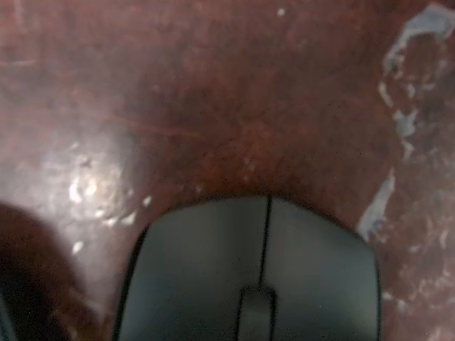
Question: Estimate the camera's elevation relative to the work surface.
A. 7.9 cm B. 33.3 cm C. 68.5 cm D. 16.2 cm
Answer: A

